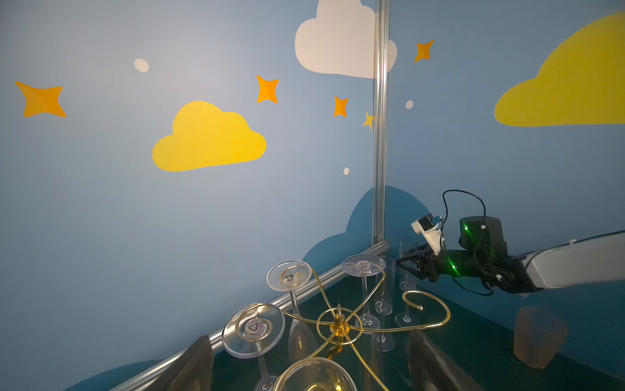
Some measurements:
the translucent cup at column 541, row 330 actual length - 5in
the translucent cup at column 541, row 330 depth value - 19in
